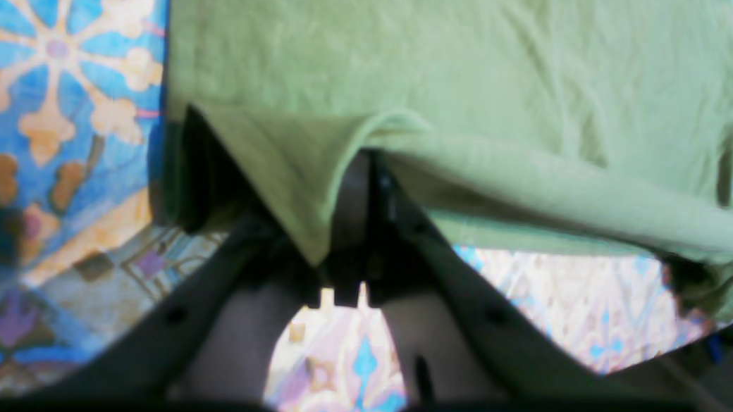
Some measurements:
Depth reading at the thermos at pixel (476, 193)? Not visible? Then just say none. none
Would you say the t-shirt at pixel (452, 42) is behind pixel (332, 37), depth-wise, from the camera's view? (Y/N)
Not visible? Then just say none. Y.
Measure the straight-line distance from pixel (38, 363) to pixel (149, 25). 10.8 cm.
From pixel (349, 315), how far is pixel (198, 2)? 13.6 cm.
